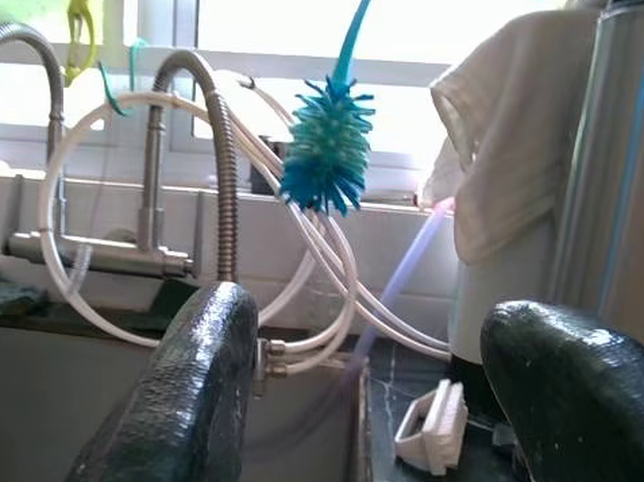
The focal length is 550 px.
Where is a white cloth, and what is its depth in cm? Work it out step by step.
Location: (509, 101)
Endpoints: (476, 261), (521, 18)
Apparent size = √((521 - 476)² + (261 - 18)²) = 247 px
Real size ≈ 15.3 cm
Distance from the camera = focal length × real size / apparent size = 550 × 15.3 / 247 = 34.1 cm
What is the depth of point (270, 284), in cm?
52.2
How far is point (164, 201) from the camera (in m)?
0.498
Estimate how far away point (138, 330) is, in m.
0.487
